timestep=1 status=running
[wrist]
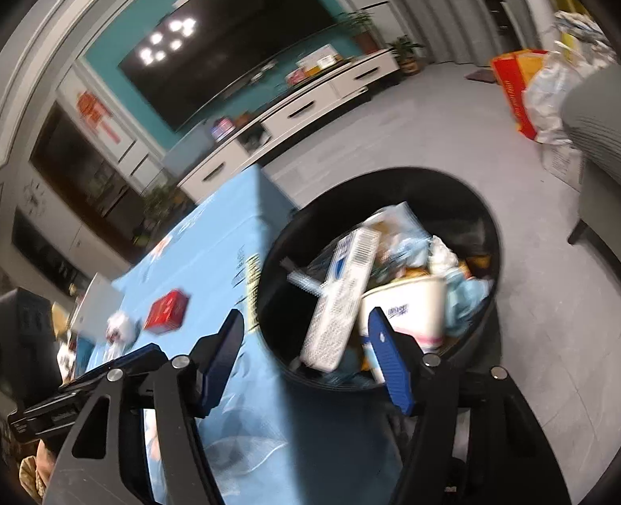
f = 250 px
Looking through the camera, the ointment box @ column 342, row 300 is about twenty-one centimetres away.
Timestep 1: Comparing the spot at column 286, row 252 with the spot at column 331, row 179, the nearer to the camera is the spot at column 286, row 252.
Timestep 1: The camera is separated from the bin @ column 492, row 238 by fourteen centimetres.
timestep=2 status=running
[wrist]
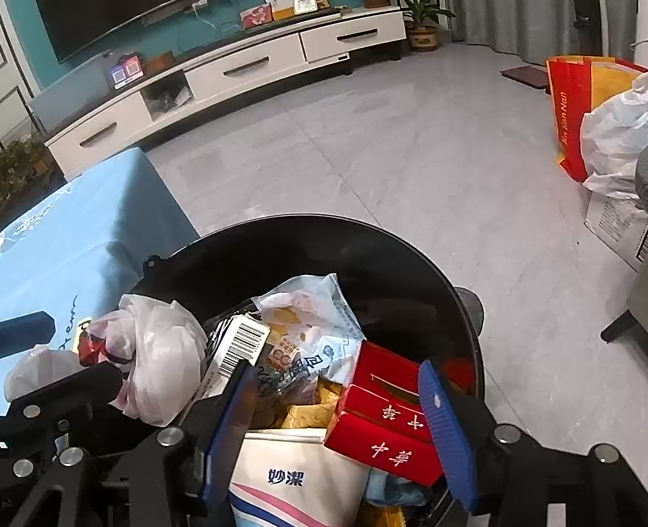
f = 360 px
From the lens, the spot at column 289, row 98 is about one hundred sixty-five centimetres away.
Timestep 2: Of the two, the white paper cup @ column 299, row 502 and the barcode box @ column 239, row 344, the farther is the barcode box.
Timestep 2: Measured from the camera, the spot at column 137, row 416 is sixteen centimetres away.
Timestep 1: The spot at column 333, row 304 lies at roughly twenty-one centimetres from the camera.
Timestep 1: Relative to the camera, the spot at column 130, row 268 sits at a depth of two hundred forty-five centimetres.
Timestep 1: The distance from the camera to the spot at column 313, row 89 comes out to one hundred fifty-three centimetres.
